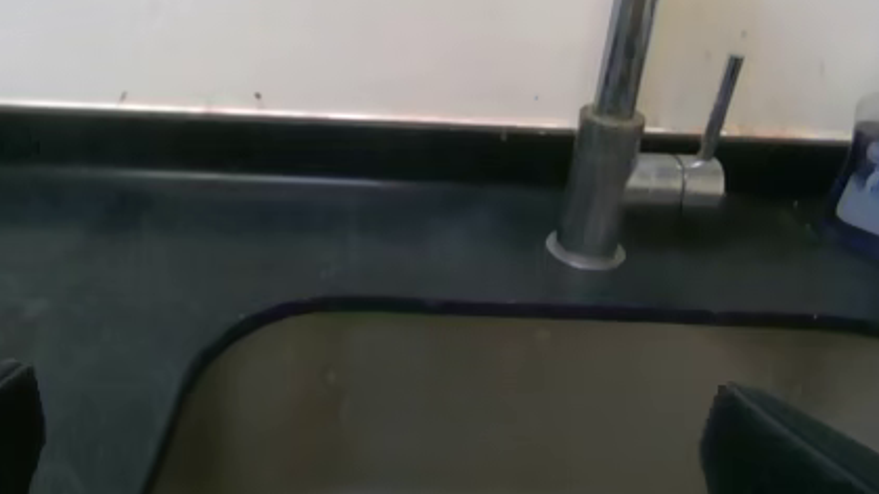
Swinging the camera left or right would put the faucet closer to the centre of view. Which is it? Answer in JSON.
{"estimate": "right"}
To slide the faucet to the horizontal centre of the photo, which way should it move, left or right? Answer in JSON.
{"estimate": "left"}
